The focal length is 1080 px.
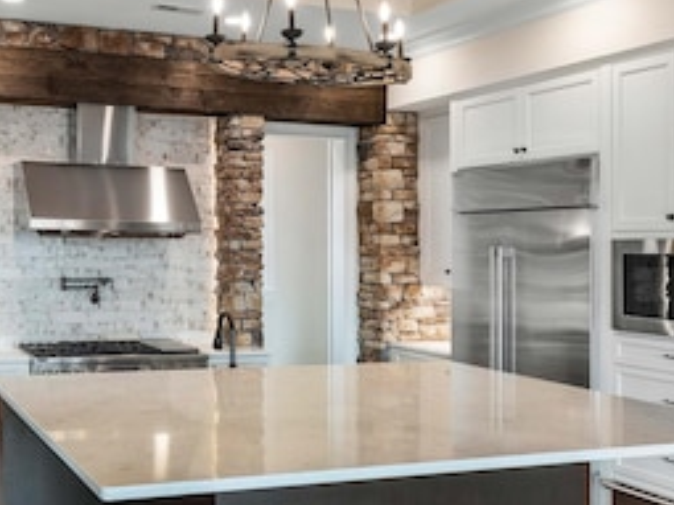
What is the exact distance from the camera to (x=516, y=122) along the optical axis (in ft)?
19.2

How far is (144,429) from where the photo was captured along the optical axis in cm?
290

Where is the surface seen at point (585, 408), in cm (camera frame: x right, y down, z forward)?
(77, 48, 331)

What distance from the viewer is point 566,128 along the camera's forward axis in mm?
5455

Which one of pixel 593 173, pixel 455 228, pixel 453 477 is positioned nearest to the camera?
pixel 453 477

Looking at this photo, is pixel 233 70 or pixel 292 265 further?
pixel 292 265

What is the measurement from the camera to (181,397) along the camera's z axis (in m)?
3.56

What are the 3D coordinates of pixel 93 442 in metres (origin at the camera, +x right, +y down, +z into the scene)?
(-0.60, 0.47, 2.68)

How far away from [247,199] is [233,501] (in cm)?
432

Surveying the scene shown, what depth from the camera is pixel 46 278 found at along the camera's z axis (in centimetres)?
657

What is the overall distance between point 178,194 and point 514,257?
83.3 inches

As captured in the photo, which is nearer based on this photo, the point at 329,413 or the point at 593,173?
the point at 329,413

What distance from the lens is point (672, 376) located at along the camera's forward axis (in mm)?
4772

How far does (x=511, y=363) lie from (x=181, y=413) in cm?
290

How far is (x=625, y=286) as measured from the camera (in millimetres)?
5050

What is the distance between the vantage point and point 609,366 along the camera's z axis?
16.9 feet

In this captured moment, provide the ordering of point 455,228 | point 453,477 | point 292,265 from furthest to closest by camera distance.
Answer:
point 292,265 → point 455,228 → point 453,477

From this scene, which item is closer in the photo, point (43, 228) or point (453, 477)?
point (453, 477)

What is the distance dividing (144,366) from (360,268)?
6.50ft

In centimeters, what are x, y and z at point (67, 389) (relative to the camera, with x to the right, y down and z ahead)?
(-93, 48, 374)

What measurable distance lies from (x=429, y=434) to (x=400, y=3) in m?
3.72

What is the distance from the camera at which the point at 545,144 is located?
5.62 metres

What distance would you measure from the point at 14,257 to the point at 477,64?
2953mm
